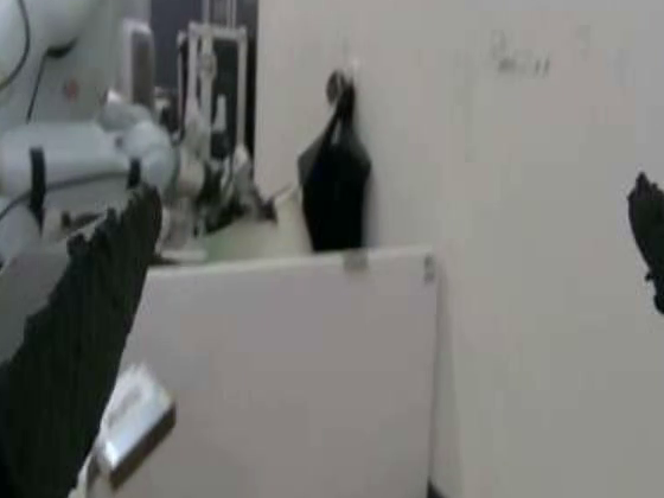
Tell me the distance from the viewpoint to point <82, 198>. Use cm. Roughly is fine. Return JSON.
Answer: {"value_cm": 92}
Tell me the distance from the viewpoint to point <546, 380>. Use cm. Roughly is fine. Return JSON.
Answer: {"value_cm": 84}
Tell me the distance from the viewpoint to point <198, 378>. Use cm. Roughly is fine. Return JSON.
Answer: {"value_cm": 88}
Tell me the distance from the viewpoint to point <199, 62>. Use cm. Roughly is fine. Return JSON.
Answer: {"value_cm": 238}
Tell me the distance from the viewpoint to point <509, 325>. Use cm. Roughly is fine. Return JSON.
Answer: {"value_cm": 90}
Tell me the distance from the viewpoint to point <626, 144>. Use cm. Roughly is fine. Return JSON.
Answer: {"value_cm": 70}
